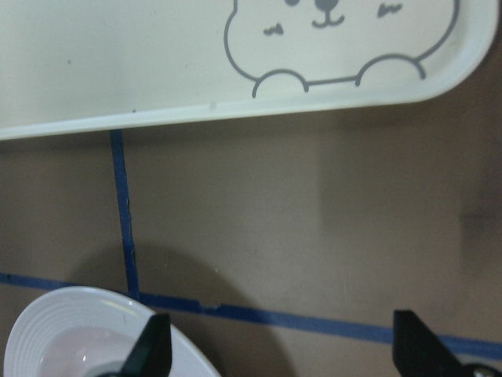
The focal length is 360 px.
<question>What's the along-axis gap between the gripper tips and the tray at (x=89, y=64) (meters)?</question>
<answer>0.101m in the pointing direction.</answer>
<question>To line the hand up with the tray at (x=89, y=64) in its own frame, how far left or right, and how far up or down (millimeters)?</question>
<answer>The gripper should go 122mm to the left and 131mm up.</answer>
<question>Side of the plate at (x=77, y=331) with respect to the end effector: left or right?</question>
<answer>Left, I think.</answer>
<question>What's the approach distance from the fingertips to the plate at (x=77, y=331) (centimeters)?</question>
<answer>The plate at (x=77, y=331): 9.3cm.</answer>
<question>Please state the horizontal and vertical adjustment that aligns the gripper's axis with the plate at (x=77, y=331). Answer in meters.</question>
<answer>Shift 0.137m to the left and 0.055m down.</answer>
